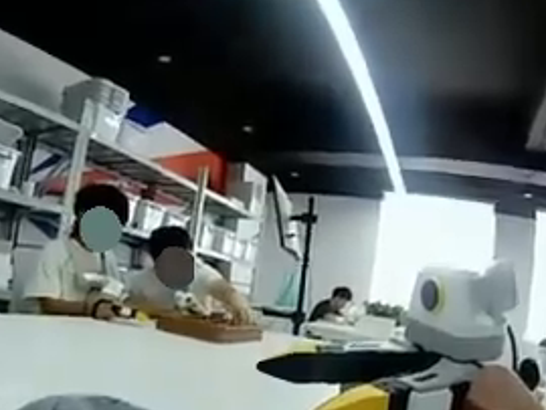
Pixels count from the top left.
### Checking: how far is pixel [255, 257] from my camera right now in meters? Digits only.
5.48

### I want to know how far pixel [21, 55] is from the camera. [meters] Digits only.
2.73

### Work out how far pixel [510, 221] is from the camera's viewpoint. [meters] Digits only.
5.59

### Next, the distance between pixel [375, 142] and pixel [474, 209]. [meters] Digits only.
2.04

